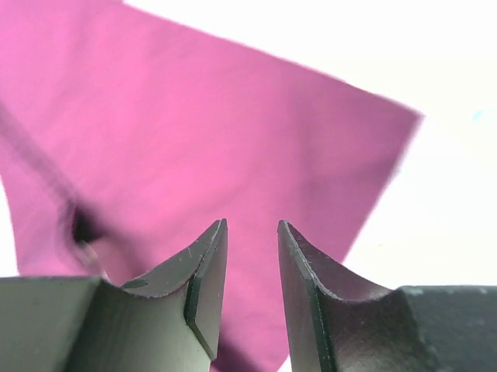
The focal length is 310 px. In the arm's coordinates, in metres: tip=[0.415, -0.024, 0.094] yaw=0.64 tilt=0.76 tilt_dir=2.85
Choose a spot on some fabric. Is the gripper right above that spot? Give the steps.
Fabric: pixel (154, 125)
Spot straight below the gripper: (310, 187)
Gap right in the image ≈ -0.149 m
Gap up in the image ≈ 0.037 m
Image right, in the arm's axes = (cos(yaw), sin(yaw)) = (cos(0.64), sin(0.64)) = (0.802, 0.597)
Image up, in the arm's axes = (-sin(yaw), cos(yaw)) = (-0.597, 0.802)
Move = gap right × image right + gap up × image up = -0.149 × (0.802, 0.597) + 0.037 × (-0.597, 0.802) = (-0.142, -0.059) m
New position = tip + move = (0.415, -0.024) + (-0.142, -0.059) = (0.273, -0.083) m
Length of the move = √((-0.142)² + (-0.059)²) = 0.154 m
Lined up (within 0.02 m)? 0.154 ≥ 0.02, so no
